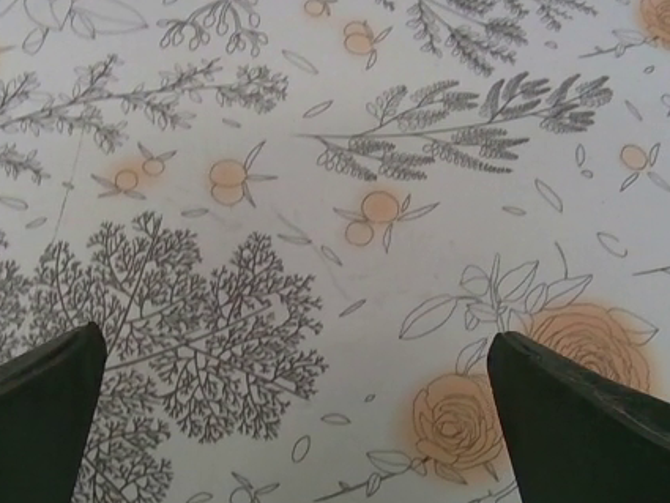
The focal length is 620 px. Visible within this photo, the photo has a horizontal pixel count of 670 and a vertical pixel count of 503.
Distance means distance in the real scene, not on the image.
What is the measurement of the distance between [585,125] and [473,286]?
0.238 ft

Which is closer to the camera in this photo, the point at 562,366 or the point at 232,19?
the point at 562,366

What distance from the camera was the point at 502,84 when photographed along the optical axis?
0.703 ft

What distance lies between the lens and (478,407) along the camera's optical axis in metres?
0.176

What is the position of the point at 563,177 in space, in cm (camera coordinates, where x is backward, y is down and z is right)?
(-20.5, -2.4, 7.4)

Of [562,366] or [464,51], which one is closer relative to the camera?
[562,366]

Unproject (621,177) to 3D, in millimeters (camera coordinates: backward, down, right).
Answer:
(-209, -24, 94)

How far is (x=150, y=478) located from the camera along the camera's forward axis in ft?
0.514

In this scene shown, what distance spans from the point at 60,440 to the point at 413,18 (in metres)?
0.175

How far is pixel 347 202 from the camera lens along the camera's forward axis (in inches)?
7.52

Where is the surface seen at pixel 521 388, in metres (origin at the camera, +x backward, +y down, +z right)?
(-0.130, 0.029, 0.039)

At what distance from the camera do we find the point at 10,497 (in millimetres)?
100

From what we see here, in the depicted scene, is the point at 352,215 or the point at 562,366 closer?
the point at 562,366

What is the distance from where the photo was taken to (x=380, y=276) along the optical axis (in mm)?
185

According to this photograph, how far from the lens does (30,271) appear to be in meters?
0.170

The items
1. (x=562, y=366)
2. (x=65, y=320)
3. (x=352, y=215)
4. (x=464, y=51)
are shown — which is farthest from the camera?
(x=464, y=51)

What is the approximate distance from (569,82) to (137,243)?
154mm

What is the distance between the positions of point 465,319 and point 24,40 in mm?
164

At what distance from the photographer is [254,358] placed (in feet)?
0.561

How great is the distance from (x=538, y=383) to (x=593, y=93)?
0.136 metres

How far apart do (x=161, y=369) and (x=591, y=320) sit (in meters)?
0.127

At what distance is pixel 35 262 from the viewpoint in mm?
171

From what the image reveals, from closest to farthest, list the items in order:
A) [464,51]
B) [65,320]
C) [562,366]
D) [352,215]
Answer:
[562,366]
[65,320]
[352,215]
[464,51]
